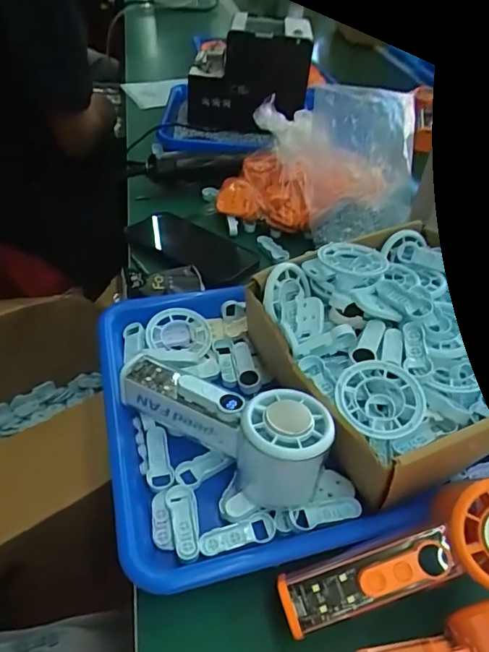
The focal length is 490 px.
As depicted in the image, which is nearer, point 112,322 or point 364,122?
point 112,322

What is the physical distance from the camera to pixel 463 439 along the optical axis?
11.52 inches

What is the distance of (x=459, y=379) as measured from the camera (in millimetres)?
334

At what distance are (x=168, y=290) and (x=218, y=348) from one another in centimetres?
7.4

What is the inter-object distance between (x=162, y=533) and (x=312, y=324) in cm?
18.0

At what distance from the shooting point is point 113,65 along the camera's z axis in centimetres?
140.7

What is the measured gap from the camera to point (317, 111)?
470 mm

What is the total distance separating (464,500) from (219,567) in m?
0.143

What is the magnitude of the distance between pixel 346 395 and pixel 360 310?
7.4 cm

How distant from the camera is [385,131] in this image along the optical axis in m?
0.483

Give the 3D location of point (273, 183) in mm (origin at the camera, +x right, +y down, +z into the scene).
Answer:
(33, -162, 561)

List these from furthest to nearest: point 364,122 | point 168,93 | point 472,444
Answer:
point 168,93, point 364,122, point 472,444

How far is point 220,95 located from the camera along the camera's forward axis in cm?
69.5

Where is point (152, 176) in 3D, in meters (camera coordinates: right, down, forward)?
(-0.113, -0.186, 0.610)

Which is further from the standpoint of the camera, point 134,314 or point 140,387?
point 134,314

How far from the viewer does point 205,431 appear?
0.330 m

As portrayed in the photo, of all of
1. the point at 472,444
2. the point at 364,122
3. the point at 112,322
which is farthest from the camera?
the point at 364,122

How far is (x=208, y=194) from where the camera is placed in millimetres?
602

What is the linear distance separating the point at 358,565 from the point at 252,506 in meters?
0.077

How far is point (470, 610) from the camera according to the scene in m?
0.257

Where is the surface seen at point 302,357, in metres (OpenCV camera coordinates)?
(0.041, 0.023, 0.354)

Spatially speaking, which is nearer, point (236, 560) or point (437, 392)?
point (236, 560)

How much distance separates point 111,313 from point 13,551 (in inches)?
10.15
